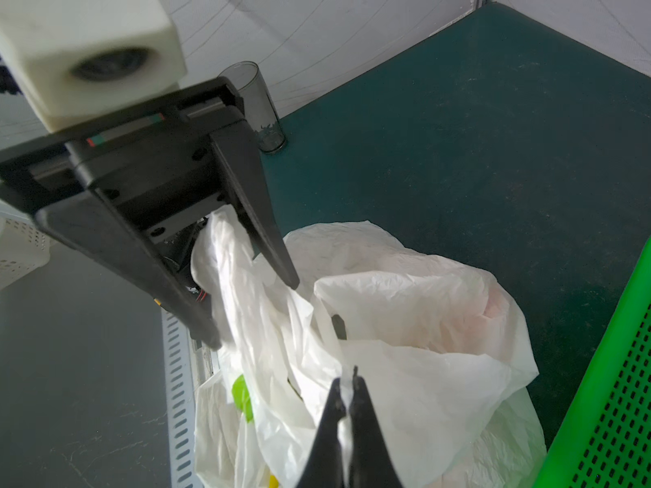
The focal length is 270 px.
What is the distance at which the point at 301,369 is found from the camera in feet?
0.382

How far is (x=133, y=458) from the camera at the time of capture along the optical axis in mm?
372

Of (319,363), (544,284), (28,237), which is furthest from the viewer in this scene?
(28,237)

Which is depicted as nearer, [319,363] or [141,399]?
[319,363]

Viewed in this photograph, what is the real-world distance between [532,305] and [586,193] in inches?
7.14

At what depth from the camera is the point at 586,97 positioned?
16.95 inches

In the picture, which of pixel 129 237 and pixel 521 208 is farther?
pixel 521 208

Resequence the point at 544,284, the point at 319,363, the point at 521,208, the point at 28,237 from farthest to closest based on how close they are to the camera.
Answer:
the point at 28,237 > the point at 521,208 > the point at 544,284 > the point at 319,363

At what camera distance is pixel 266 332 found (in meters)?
0.127

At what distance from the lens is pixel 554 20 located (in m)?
0.518

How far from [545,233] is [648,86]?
1.091ft

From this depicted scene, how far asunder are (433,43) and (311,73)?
0.955 feet

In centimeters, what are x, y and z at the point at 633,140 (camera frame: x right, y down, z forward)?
(46.2, -14.4, 37.5)

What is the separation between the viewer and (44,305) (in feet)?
1.795

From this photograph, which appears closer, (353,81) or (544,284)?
(544,284)

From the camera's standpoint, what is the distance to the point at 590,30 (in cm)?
47.0

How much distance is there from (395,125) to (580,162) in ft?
0.979

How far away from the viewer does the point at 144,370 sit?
16.76 inches

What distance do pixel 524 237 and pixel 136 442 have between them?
577mm

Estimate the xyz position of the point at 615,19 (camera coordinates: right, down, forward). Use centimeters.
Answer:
(50.3, -36.4, 43.2)

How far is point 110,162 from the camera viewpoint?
107mm

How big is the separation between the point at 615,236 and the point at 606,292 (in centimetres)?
7.7

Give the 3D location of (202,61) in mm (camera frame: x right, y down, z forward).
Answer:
(-236, -329, 539)
